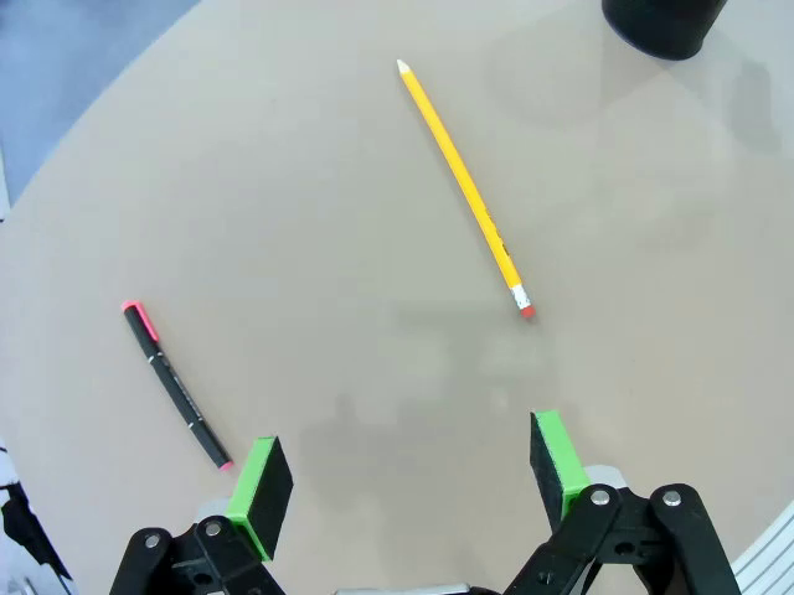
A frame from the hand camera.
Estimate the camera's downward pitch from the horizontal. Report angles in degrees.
78
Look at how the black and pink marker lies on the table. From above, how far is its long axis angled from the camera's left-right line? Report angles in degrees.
52
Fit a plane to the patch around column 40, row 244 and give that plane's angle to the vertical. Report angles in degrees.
90
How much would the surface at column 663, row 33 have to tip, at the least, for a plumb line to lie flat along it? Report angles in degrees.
1
